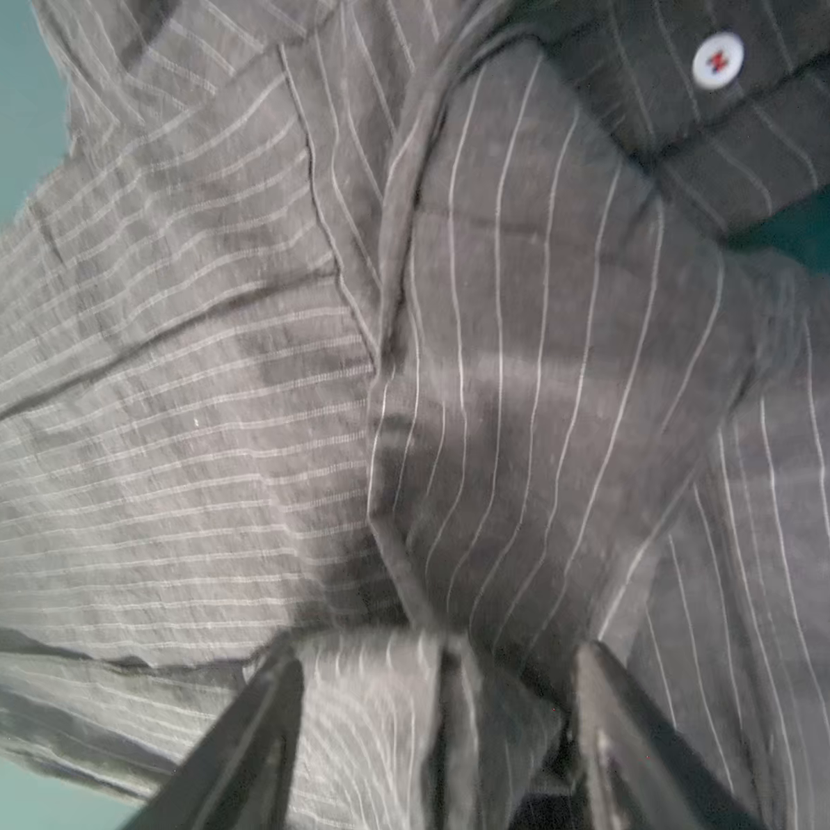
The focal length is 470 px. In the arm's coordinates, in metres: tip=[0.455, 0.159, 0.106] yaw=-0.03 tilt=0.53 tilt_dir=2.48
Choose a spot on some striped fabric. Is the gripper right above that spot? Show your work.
Striped fabric: at (357, 378)
Where the gripper would land: (510, 526)
Offset right in the picture ≈ -0.064 m
Offset up in the picture ≈ 0.046 m
Picture right, in the arm's axes = (cos(yaw), sin(yaw)) = (cos(-0.03), sin(-0.03)) = (1.000, -0.030)
Picture up, in the arm's axes = (-sin(yaw), cos(yaw)) = (0.030, 1.000)
Move = offset right × picture right + offset up × picture up = -0.064 × (1.000, -0.030) + 0.046 × (0.030, 1.000) = (-0.063, 0.048) m
New position = tip + move = (0.455, 0.159) + (-0.063, 0.048) = (0.392, 0.207) m
Distance to move = √((-0.063)² + 0.048²) = 0.079 m
Lined up (within 0.02 m)? 0.079 ≥ 0.02, so no
